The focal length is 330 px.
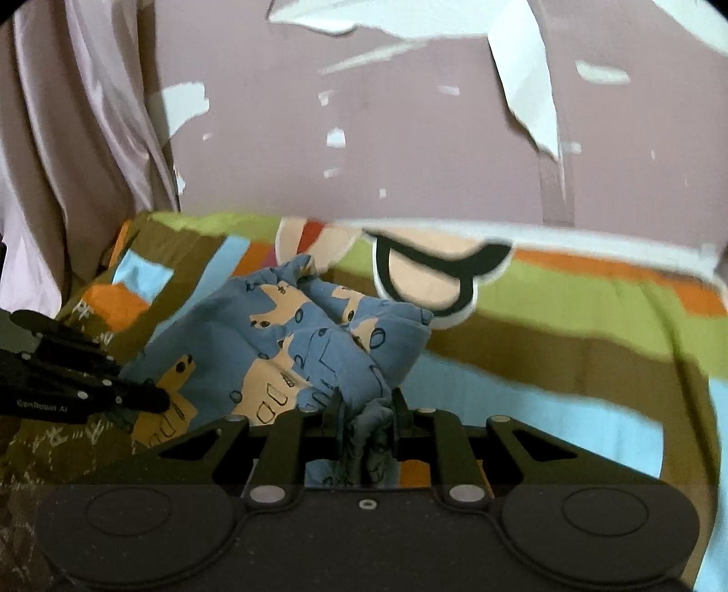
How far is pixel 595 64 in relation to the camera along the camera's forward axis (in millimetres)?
229

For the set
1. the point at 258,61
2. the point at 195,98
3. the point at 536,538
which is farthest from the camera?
the point at 195,98

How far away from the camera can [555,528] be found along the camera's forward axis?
0.04 metres

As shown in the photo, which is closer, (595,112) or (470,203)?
(595,112)

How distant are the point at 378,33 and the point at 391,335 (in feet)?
1.14

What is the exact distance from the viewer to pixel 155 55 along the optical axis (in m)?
0.34

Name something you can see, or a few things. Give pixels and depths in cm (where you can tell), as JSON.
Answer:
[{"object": "pale curtain", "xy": [82, 137]}, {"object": "bedspread", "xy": [569, 346], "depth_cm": 26.1}, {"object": "pants", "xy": [291, 346]}]

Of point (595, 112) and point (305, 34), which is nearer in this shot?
point (595, 112)

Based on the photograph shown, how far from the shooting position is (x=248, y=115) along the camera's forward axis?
1.324 feet

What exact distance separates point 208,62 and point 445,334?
48.1 cm

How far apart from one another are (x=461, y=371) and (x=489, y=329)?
0.171ft

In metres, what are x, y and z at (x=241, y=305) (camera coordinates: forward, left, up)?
(0.220, 0.086, 0.004)

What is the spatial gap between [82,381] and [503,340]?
1.062 ft

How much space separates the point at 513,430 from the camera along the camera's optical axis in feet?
0.27

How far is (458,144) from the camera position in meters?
0.36

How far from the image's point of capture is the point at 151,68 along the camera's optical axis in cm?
35.8

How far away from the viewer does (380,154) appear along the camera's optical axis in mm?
403

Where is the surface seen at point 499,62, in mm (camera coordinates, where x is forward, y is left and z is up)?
(265, -135, 259)
